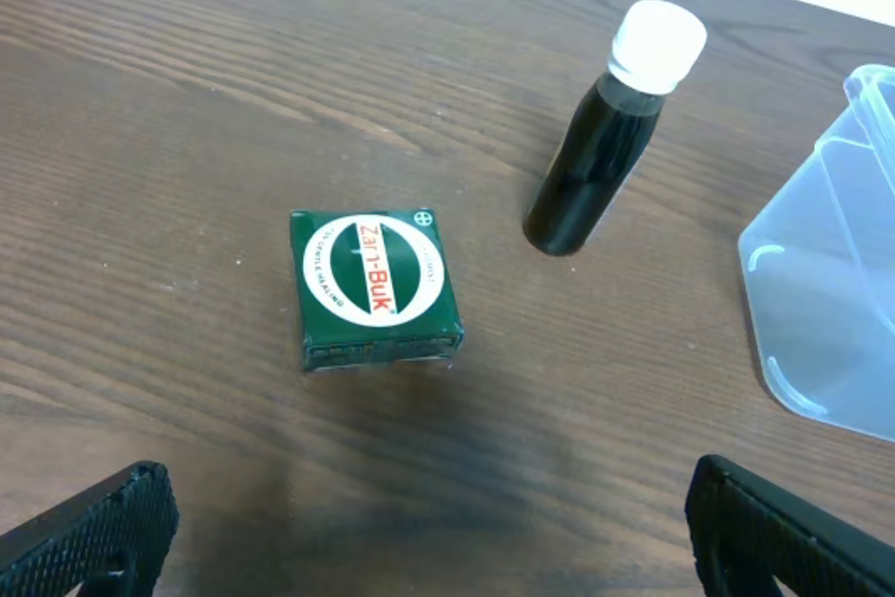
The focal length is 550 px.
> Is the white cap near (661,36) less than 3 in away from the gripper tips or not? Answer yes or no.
no
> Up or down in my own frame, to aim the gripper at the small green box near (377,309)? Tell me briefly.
It's down.
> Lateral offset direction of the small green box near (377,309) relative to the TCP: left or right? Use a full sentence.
The side of the gripper that the small green box near (377,309) is on is the left.
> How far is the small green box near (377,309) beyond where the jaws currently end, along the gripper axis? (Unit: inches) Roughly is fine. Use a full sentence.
The approach-axis offset between the TCP and the small green box near (377,309) is 4 in.
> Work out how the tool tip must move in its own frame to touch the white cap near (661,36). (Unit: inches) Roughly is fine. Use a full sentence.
It's 3 in to the right, 3 in up and 6 in forward.
